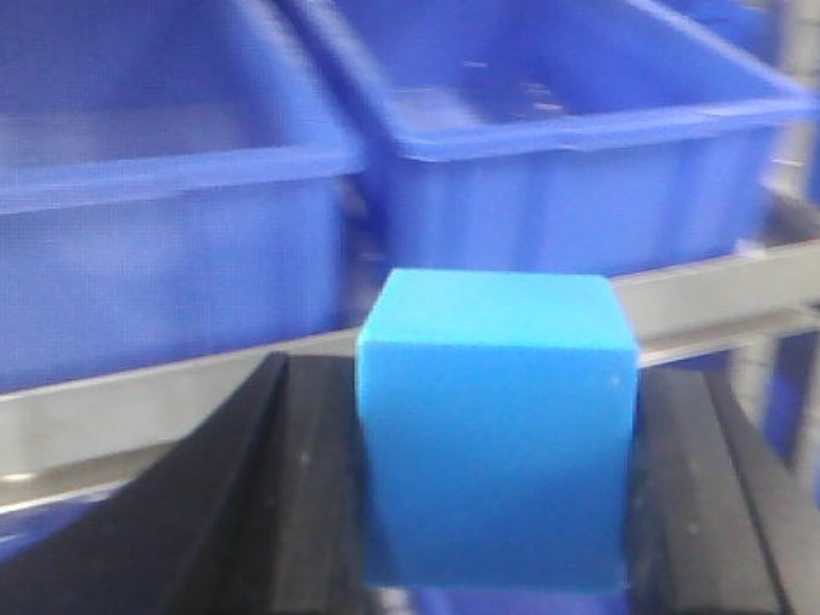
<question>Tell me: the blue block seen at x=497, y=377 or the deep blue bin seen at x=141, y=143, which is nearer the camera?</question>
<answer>blue block</answer>
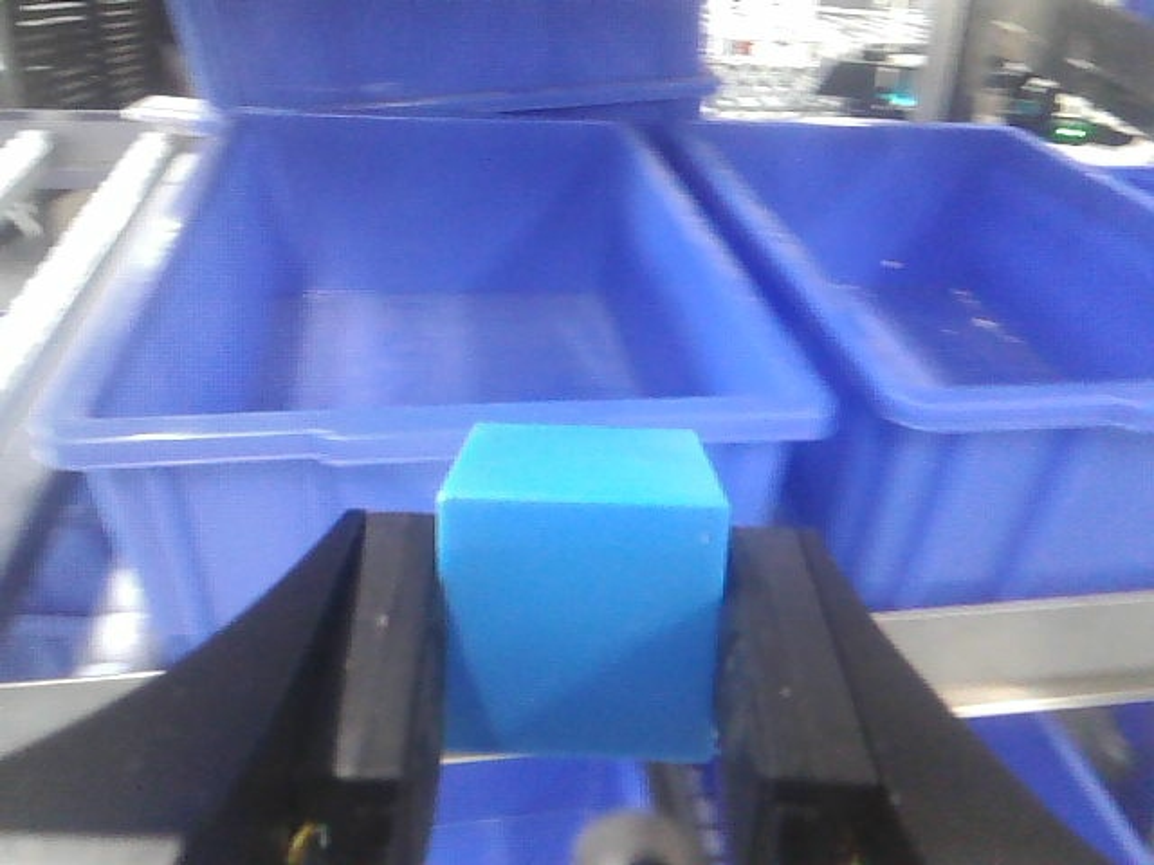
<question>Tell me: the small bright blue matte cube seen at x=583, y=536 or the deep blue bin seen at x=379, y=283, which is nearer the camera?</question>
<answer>small bright blue matte cube</answer>
